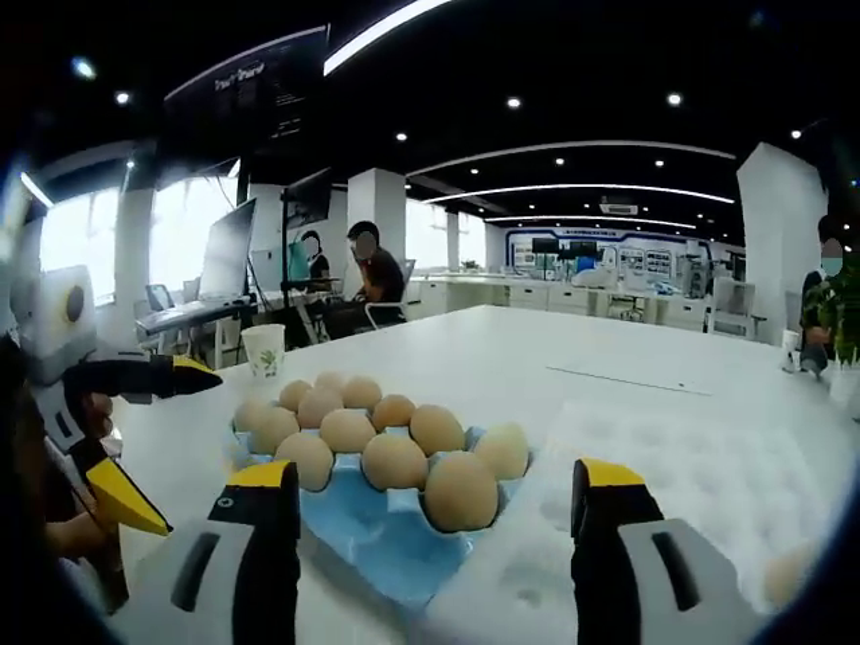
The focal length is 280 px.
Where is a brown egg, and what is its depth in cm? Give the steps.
Pixel: (434, 429)
Edges: (410, 433), (459, 424)
Size in the image = √((459 − 410)² + (433 − 424)²) = 50 px
Physical size ≈ 3.6 cm
Distance from the camera = focal length × physical size ÷ size in the image = 280 × 3.6 ÷ 50 = 20.2 cm
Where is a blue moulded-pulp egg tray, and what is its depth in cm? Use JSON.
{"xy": [378, 531], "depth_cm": 12.1}
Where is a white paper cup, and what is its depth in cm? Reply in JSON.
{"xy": [264, 341], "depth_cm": 34.5}
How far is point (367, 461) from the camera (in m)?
0.155
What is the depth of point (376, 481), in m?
0.148
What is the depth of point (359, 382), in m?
0.247
